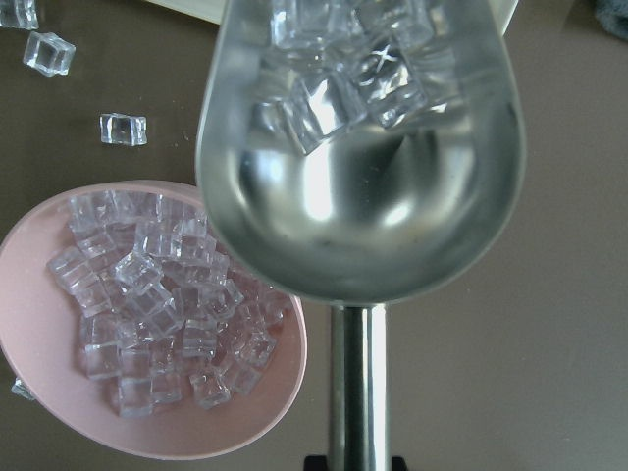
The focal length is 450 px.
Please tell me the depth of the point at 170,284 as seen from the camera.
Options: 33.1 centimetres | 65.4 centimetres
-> 33.1 centimetres
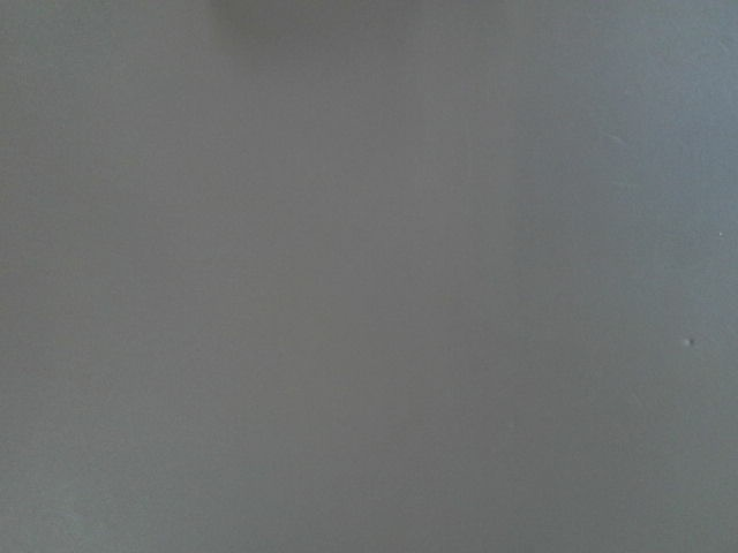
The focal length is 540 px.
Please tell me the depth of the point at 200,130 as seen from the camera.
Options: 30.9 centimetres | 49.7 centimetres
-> 30.9 centimetres
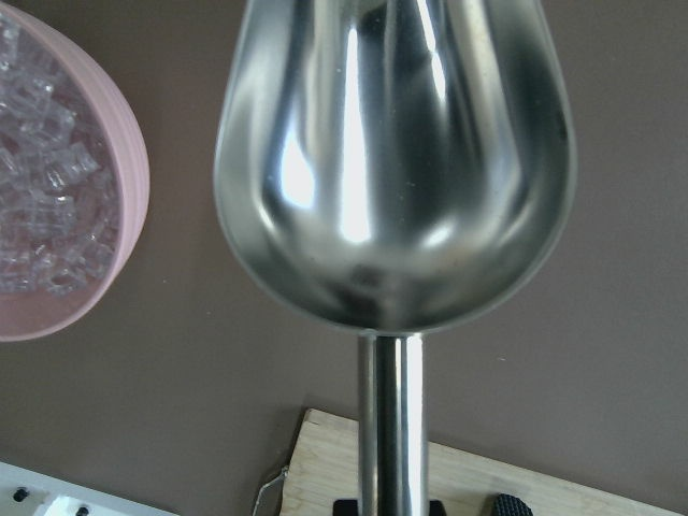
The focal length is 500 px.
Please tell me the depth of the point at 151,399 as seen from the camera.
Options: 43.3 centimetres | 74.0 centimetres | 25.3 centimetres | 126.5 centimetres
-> 43.3 centimetres
